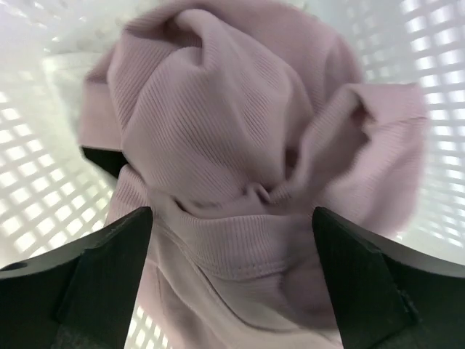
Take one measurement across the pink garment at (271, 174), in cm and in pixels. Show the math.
Actual span ≈ 14.6 cm
Edge pixels: (120, 174), (418, 174)
Span in pixels = 418 - 120 = 298 px
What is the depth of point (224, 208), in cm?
12.1
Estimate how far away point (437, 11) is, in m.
0.137
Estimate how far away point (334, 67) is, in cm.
14.3
